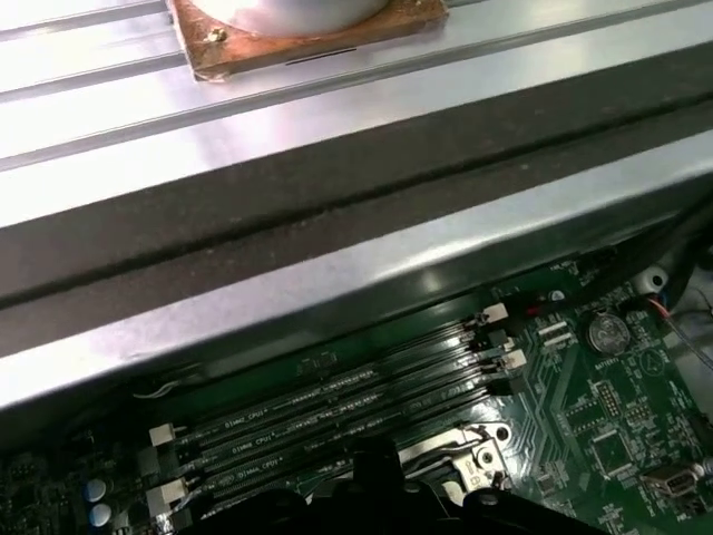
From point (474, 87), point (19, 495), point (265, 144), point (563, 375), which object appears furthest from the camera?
point (474, 87)

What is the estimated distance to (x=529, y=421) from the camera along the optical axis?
195 millimetres

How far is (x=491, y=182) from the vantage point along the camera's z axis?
0.182ft

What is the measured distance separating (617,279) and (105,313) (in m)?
0.160

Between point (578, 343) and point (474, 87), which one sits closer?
point (578, 343)

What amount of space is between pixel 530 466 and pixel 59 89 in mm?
308

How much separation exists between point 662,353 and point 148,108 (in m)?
0.296

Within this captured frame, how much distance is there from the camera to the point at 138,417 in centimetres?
17.9

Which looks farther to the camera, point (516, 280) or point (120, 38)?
point (120, 38)

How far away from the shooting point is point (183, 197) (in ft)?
0.160

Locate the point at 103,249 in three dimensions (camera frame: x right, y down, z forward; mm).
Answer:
(-27, -3, 47)

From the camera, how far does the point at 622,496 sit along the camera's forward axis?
0.191 metres

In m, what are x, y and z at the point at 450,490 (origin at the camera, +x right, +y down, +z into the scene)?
(0.038, 0.090, 0.180)

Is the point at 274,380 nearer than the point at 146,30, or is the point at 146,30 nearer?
the point at 274,380

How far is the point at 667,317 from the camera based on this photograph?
7.66 inches

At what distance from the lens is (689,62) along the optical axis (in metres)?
0.062

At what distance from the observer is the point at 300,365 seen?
0.191 m

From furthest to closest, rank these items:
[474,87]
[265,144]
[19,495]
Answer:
[474,87], [265,144], [19,495]

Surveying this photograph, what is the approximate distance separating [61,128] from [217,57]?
0.092m

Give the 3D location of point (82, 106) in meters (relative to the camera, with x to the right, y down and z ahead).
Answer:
(-0.151, -0.092, 0.240)

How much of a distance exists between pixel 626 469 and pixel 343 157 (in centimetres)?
21.2

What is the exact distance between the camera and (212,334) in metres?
0.048

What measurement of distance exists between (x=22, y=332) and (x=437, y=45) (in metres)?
0.285
